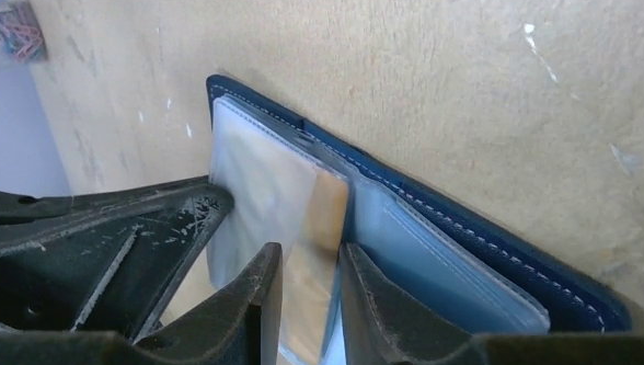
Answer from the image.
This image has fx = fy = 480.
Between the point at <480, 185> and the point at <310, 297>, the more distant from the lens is the point at <310, 297>.
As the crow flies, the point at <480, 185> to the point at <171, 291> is 4.9in.
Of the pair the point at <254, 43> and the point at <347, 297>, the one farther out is the point at <254, 43>.
